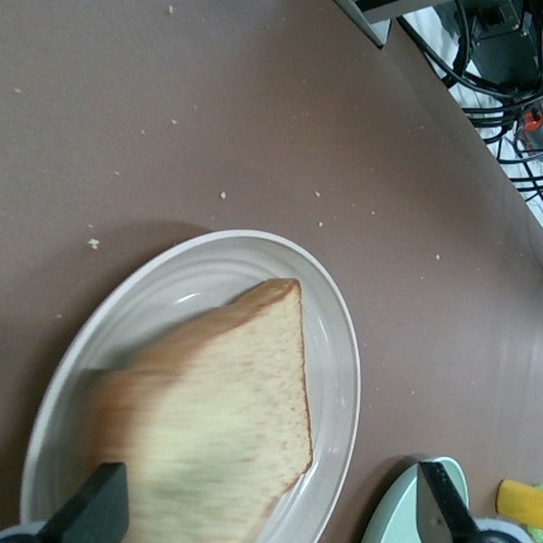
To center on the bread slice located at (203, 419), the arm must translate left.
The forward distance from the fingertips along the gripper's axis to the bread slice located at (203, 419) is 1.5 in.
